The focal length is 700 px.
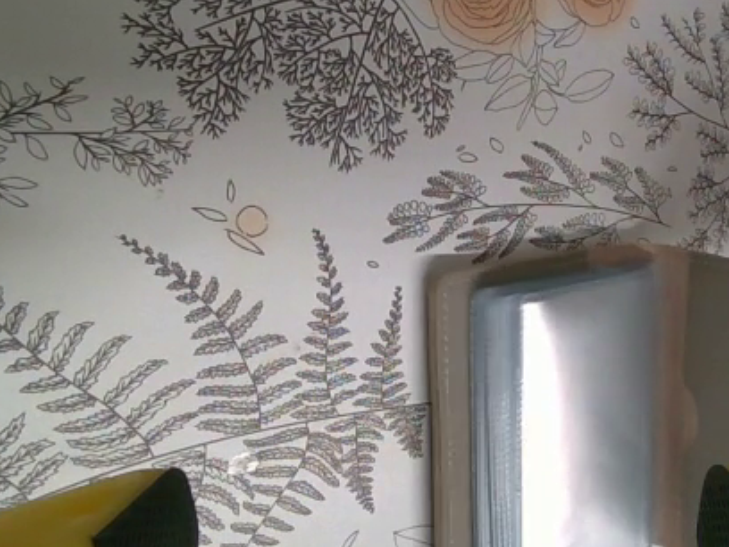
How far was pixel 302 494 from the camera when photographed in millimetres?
181

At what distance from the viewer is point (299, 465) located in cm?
17.9

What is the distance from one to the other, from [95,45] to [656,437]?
18.5 cm

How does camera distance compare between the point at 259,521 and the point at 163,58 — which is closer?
the point at 163,58

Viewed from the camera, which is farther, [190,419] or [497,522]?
[497,522]

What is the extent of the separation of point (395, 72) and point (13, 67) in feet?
0.273

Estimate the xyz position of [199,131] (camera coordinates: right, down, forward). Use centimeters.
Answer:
(-3.5, -3.1, 15.4)

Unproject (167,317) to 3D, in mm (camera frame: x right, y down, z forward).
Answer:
(-43, 9, 157)

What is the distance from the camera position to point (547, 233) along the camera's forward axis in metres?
0.204

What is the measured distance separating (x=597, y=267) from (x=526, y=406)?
0.047 meters

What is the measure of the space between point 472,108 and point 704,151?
0.333 feet

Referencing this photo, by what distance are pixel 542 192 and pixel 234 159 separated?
0.301 feet

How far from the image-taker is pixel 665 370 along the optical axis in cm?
20.5

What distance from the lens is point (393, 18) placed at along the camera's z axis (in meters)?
0.170

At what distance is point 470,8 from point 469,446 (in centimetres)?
12.2

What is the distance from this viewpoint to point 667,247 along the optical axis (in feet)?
0.716

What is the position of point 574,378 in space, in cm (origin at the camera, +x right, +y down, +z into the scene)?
(6.0, 3.0, 19.4)

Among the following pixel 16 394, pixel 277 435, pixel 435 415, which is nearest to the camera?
pixel 16 394

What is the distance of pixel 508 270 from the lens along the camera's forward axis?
0.646 feet

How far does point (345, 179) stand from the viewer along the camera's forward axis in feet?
0.563

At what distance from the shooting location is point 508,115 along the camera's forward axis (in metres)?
0.190

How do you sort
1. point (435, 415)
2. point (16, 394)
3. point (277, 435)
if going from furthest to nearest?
point (435, 415) > point (277, 435) > point (16, 394)

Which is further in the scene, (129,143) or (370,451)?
(370,451)
